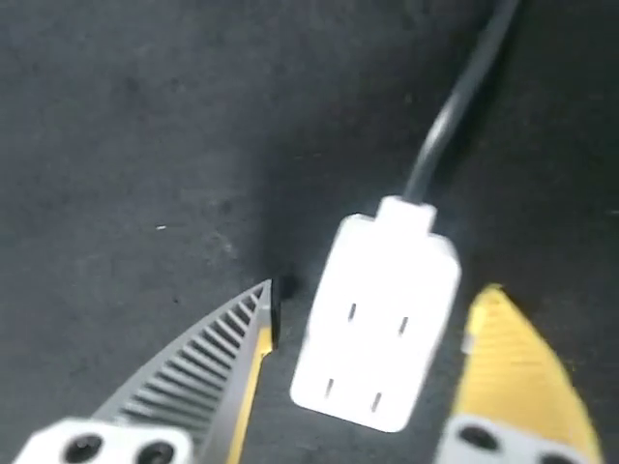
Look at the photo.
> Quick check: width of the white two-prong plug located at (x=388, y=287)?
2.8 cm
